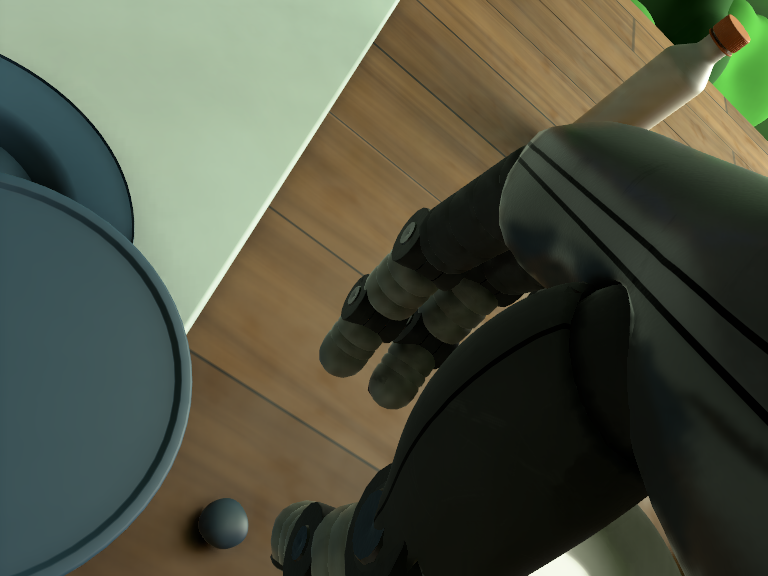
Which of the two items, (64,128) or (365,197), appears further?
(365,197)

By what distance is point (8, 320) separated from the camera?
0.24 meters

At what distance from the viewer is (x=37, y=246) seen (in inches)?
10.04

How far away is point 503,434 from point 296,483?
0.849ft

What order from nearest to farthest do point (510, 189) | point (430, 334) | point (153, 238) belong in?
point (510, 189) → point (430, 334) → point (153, 238)

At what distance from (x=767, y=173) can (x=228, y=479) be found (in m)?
1.03

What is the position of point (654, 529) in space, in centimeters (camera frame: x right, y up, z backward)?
(16.7, -14.9, -40.5)

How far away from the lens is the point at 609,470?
0.07 metres

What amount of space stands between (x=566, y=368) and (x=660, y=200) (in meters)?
0.02

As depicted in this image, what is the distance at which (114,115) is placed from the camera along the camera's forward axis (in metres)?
0.34

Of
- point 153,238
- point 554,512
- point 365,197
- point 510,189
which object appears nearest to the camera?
point 554,512

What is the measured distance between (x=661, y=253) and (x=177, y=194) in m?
0.30

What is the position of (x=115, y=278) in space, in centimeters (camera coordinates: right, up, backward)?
(-11.0, 0.4, -26.9)

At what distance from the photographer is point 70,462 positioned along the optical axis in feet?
0.75

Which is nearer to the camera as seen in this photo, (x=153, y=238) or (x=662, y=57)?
(x=153, y=238)

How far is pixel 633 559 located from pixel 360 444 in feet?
0.65

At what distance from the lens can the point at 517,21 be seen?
729 mm

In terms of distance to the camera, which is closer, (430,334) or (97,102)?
(430,334)

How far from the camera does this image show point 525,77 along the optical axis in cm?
67.6

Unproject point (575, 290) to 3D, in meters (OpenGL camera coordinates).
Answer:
(0.024, 0.000, -0.082)

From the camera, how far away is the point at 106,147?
0.30 metres

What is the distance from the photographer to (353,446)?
348 mm

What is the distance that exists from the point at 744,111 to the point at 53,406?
2.05 m
